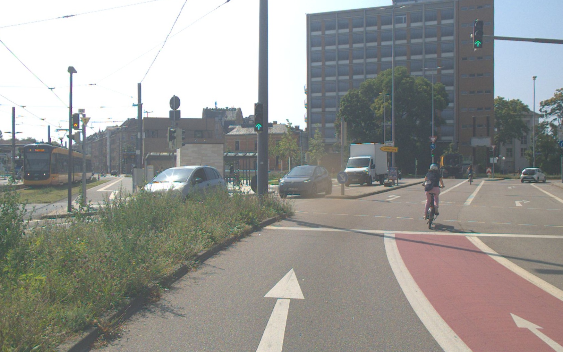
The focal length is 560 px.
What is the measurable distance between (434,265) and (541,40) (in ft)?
38.7

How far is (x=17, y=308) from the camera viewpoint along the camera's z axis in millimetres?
4142

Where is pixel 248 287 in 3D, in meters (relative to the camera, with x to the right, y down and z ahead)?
(-0.42, 1.34, 7.10)

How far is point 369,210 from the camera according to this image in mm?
19324

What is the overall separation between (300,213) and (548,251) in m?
8.29

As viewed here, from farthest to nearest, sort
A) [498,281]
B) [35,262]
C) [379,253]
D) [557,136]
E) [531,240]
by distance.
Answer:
[557,136]
[531,240]
[379,253]
[498,281]
[35,262]

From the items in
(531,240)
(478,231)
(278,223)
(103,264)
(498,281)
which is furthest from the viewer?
(278,223)

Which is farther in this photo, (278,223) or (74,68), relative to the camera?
(74,68)

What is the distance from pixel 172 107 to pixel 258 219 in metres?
12.5

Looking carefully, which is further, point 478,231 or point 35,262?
point 478,231

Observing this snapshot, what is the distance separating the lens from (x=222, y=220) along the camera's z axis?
11.1 metres

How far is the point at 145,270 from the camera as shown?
20.4 ft

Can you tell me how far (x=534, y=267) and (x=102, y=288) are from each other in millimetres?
6776

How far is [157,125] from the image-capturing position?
71251mm

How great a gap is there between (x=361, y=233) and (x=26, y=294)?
31.3ft

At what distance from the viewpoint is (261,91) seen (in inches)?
670

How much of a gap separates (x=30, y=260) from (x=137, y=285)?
1.74 metres

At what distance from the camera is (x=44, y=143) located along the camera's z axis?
44866mm

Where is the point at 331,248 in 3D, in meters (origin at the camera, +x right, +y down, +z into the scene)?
(0.96, 1.32, 10.78)

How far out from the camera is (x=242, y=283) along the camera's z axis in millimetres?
7307

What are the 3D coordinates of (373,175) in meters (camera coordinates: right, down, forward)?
(7.24, -0.02, 44.11)

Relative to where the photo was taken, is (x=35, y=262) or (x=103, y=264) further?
(x=35, y=262)

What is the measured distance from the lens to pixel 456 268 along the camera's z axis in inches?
350
